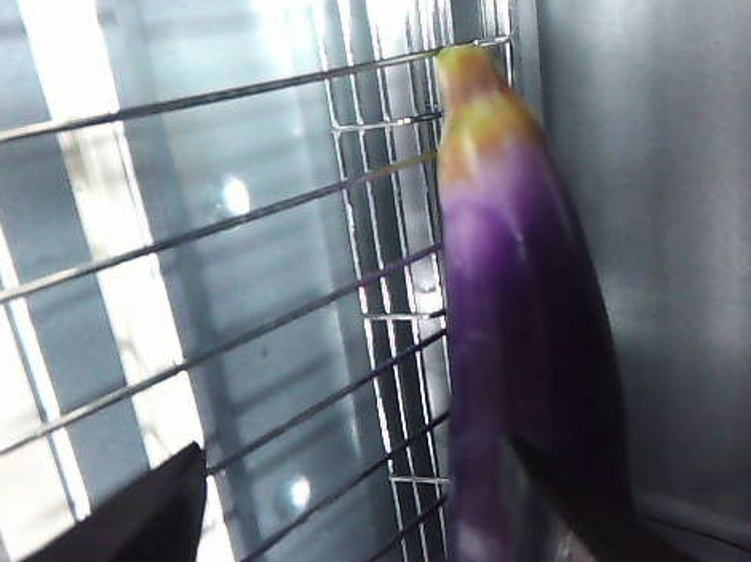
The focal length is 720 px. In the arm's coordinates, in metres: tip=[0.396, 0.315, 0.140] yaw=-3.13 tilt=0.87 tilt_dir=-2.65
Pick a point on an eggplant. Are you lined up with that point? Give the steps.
Eggplant: pixel (526, 388)
Where the gripper would land if lowered straight down: (68, 392)
Gap right in the picture ≈ 0.016 m
Gap up in the picture ≈ 0.013 m
Picture right, in the arm's axes = (cos(yaw), sin(yaw)) = (cos(-3.13), sin(-3.13)) = (-1.000, -0.012)
Picture up, in the arm's axes = (-sin(yaw), cos(yaw)) = (0.012, -1.000)
Move = gap right * picture right + gap up * picture up = 0.016 * (-1.000, -0.012) + 0.013 * (0.012, -1.000) = (-0.016, -0.013) m
Target = tip + move = (0.396, 0.315) + (-0.016, -0.013) = (0.380, 0.302) m
Distance to move = sqrt((-0.016)^2 + (-0.013)^2) = 0.021 m
Lined up (within 0.02 m)? 0.021 >= 0.02, so no
